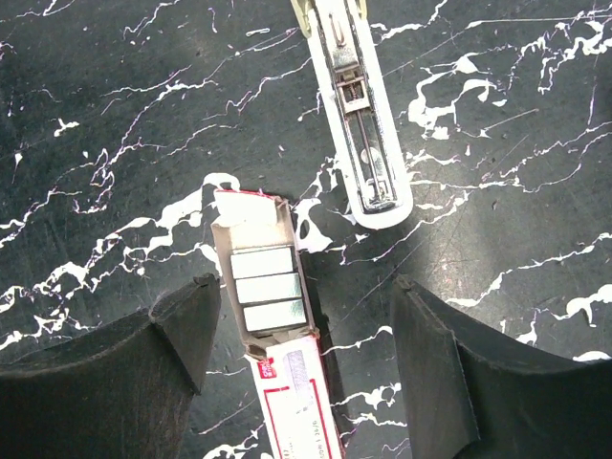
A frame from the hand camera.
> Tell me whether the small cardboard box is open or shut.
The cardboard box is open.
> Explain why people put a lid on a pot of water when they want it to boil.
A lid traps the heat, so the water boils faster.
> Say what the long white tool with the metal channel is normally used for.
fastening sheets of paper together
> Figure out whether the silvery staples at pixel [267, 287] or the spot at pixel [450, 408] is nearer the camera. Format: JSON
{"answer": "spot at pixel [450, 408]"}
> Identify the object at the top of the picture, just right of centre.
a stapler
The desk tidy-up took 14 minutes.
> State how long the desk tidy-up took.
14 minutes
